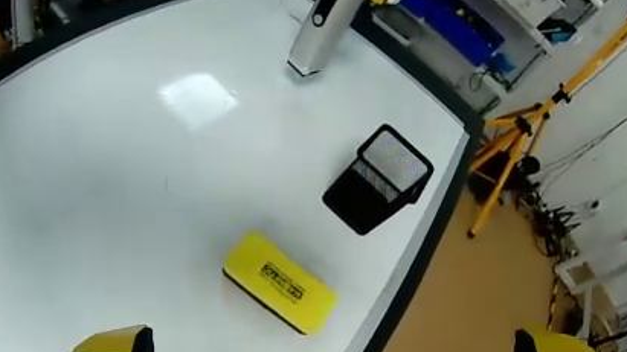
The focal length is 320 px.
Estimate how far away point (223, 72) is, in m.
0.423
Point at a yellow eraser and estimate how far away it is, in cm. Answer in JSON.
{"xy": [281, 285], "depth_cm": 28.9}
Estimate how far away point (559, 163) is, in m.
2.060
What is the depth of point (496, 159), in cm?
188.7
